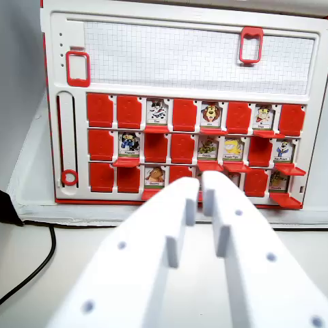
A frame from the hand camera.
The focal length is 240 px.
Which has the larger distance to the camera, the spot at pixel <11, 95> or the red-and-white flip-card board at <185, 48>?
The spot at pixel <11, 95>
Work out how far the spot at pixel <210, 13> is from the camera's viewpoint.
23.8 centimetres
How far away does the spot at pixel <163, 218> sit from the point where this was shot?
7.5 centimetres
For this image, determine the depth of the spot at pixel <1, 164>.
29.8 centimetres
Where along the depth axis is the spot at pixel <261, 70>, counting from the camera?
25.8 centimetres
Please tell me the depth of the spot at pixel <202, 226> as seen from the camera.
31.0 centimetres
